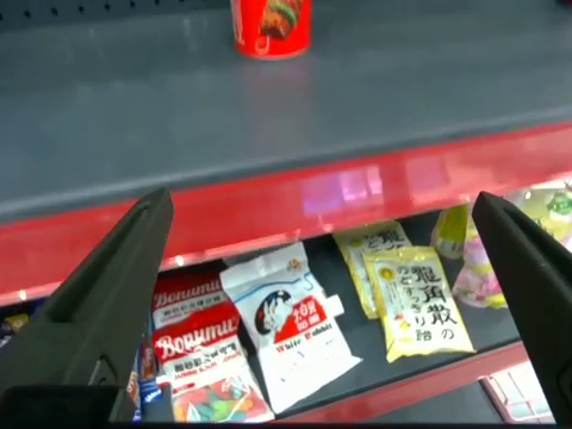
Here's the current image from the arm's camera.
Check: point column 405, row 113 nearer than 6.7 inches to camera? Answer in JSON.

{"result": false}

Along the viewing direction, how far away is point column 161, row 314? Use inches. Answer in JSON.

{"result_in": 23.6}

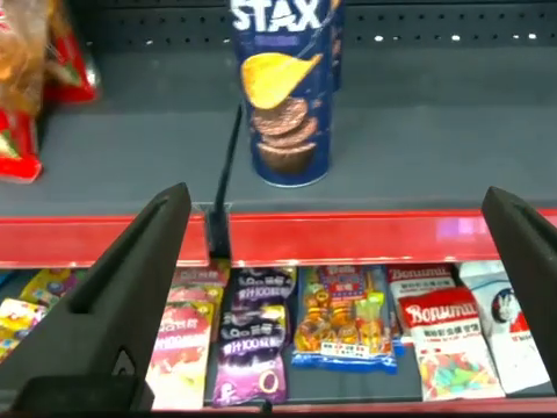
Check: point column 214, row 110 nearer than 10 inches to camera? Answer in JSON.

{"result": false}

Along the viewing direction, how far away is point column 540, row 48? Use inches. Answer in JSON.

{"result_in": 18.2}

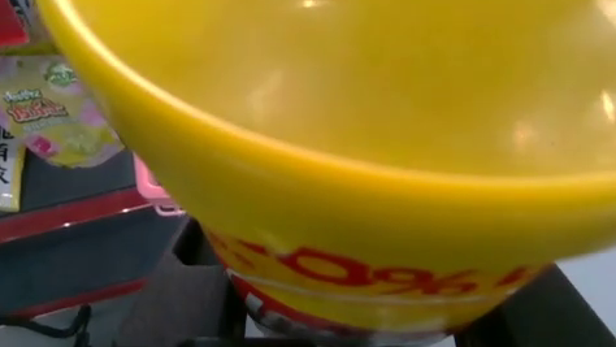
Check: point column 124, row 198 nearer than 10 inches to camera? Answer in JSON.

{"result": false}

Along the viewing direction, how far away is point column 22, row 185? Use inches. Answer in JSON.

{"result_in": 26.3}

